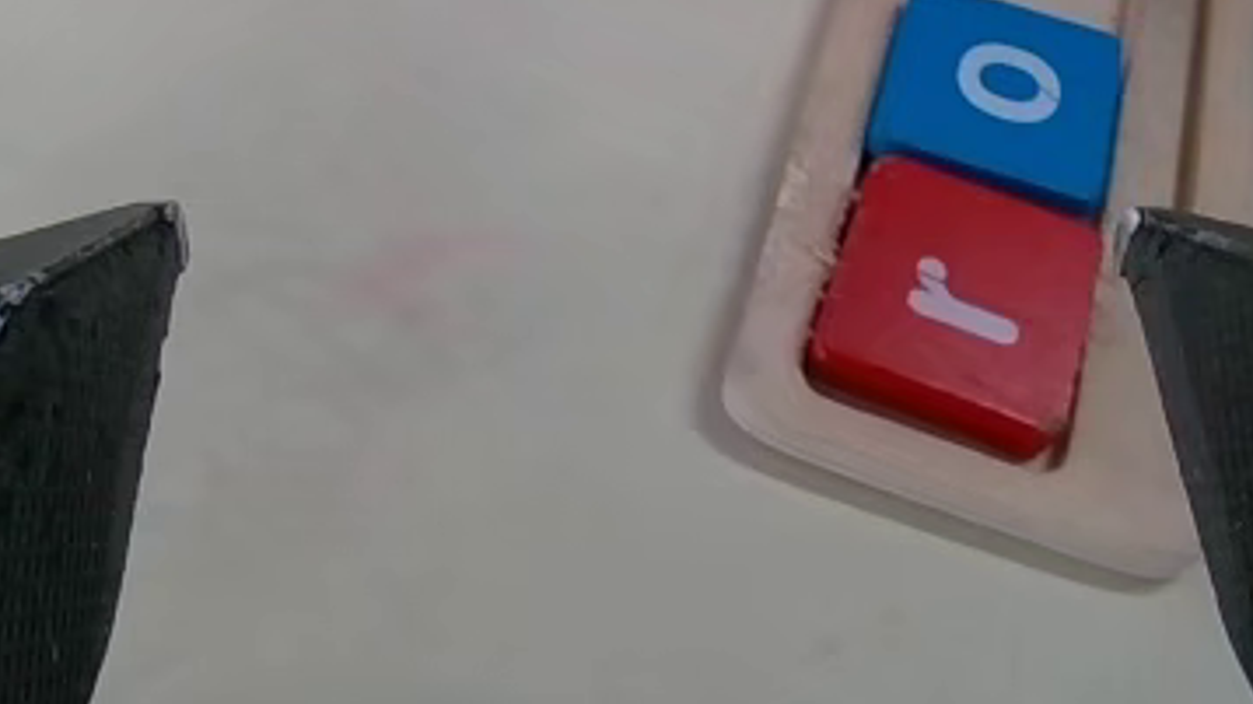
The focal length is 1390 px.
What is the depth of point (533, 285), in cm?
17.5
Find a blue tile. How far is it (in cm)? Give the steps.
Location: (999, 89)
Endpoints: (888, 65), (1115, 125)
Apparent size = sqrt((1115 - 888)**2 + (125 - 65)**2) = 235 px
Physical size ~ 3.0 cm
Distance = focal length * physical size / apparent size = 1390 * 3.0 / 235 = 17.7 cm
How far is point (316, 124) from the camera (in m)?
0.188
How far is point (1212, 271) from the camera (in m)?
0.087
